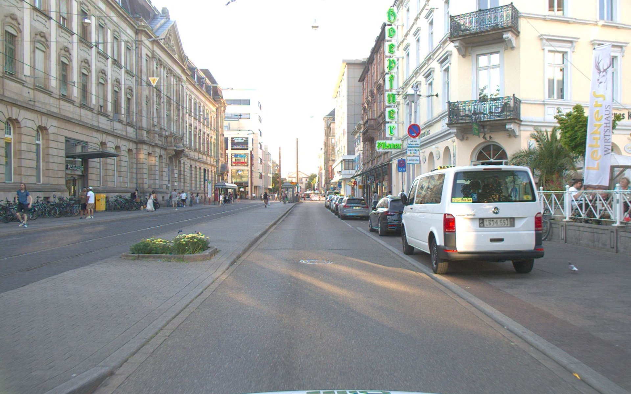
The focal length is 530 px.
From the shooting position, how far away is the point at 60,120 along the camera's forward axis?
118 ft

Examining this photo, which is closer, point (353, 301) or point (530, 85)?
point (353, 301)

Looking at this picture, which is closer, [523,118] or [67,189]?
[523,118]

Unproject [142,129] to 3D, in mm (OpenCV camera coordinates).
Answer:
(-17695, -6051, 52623)

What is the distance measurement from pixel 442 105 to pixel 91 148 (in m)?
27.5

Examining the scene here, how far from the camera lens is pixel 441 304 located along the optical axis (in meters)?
7.20

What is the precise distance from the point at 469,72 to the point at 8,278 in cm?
2197

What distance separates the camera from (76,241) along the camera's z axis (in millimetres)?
15726

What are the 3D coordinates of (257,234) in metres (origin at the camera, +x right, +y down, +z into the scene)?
(-2.06, 1.27, 17.26)

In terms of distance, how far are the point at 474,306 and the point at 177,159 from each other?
60512mm

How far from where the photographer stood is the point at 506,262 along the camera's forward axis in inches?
442

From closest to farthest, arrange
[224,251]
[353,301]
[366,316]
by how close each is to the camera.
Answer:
1. [366,316]
2. [353,301]
3. [224,251]

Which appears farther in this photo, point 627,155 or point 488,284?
point 627,155

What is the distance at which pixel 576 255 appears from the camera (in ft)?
39.1

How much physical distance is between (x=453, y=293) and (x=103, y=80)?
42543mm

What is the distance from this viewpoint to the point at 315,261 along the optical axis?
1159 cm

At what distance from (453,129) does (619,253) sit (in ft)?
45.1

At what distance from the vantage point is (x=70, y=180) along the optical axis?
41.9 meters

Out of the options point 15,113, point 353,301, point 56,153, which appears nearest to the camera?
point 353,301

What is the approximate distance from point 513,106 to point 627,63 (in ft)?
23.0

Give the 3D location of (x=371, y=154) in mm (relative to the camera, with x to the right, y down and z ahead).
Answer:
(5682, -4186, 58730)

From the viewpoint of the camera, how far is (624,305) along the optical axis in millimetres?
6845

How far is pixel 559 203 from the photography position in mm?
15602
